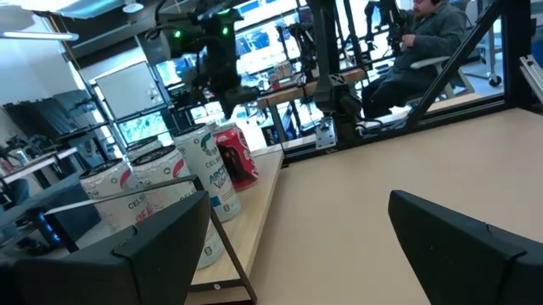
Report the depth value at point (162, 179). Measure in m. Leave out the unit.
0.306
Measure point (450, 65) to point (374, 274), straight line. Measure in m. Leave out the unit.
0.524
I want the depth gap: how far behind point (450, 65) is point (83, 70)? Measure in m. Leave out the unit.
3.602
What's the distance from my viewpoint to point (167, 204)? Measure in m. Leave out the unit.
0.310
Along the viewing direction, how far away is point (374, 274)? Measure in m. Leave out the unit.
0.324
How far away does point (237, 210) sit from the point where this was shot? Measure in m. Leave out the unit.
0.451
